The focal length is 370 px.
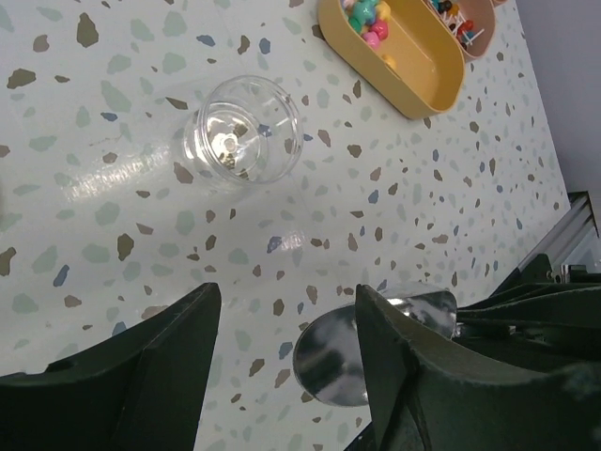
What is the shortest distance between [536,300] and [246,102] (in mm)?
277

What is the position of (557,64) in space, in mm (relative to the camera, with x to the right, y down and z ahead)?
(426, -279, 615)

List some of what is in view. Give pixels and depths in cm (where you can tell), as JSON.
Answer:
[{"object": "scoop", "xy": [330, 354], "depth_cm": 16.3}, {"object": "clear empty jar", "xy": [246, 129]}, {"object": "yellow tray", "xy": [413, 70], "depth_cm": 44.7}]

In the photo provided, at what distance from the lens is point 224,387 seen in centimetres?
32.2

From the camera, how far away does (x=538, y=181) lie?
1.982ft

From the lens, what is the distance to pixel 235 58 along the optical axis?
0.332m

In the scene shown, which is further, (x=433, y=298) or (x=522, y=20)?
(x=522, y=20)

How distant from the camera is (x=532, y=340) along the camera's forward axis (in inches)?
8.48

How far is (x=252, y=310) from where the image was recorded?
13.24 inches

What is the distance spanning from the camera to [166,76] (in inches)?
11.82

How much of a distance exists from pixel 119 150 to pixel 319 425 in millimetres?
318

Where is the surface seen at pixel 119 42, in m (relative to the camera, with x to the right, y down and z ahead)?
(-0.146, -0.145, 0.282)

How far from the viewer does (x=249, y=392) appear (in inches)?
13.14

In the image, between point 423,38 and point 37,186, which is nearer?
point 37,186

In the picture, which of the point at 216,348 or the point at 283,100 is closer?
the point at 216,348

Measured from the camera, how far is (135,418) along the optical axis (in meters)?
0.073

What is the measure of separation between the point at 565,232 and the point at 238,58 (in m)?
0.626

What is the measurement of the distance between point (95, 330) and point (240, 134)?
19.9 cm
